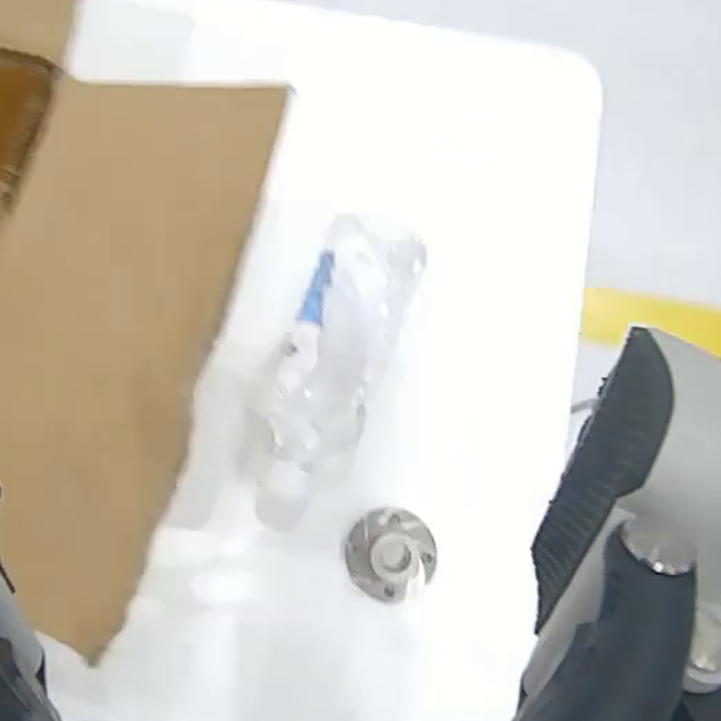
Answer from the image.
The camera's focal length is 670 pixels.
### how far away is the round metal flange at (389, 550) from the camera in this shot
I'd estimate 410 mm.

### What's the grasp width for the round metal flange at (389, 550)?
It measures about 54 mm.

